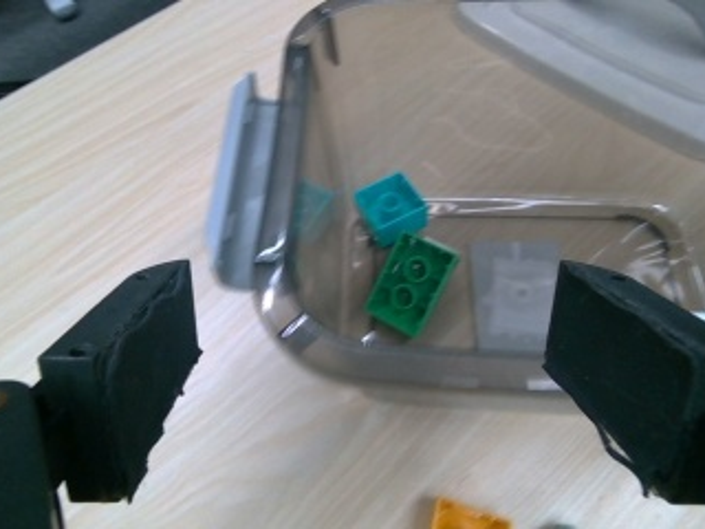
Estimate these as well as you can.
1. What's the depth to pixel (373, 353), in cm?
I'd say 13.0 cm.
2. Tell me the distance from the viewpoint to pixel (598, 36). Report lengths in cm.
I'd say 36.3 cm.
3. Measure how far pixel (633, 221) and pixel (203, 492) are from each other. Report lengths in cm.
The distance is about 28.5 cm.
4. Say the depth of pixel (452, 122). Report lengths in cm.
That's 33.5 cm.
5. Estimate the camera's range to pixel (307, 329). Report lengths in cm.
Estimated at 13.3 cm.
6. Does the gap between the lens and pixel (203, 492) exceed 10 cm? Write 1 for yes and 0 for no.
1
